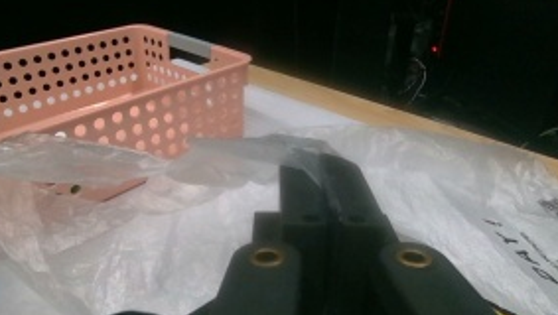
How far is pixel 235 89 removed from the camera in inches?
16.37

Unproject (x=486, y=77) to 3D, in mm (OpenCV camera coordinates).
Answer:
(843, -324, 1749)

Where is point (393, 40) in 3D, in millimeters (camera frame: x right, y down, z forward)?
(486, -497, 1837)

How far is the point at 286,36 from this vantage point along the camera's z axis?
1.54m

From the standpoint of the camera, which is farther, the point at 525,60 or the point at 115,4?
the point at 525,60

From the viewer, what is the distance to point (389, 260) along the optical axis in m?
0.07

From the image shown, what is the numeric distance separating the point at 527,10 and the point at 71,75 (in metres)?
1.61

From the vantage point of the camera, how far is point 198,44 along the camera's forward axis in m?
0.46

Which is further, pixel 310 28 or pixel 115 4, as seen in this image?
pixel 310 28

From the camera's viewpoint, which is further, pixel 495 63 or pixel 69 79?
pixel 495 63

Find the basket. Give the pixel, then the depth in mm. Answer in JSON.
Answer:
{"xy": [64, 89], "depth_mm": 493}

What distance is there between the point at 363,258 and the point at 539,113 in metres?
1.81

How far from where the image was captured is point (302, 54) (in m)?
1.59

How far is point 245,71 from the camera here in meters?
0.41

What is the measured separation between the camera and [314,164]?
11.3 centimetres

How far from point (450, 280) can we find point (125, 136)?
319mm

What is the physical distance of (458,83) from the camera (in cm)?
186.7

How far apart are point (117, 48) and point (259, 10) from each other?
39.66 inches
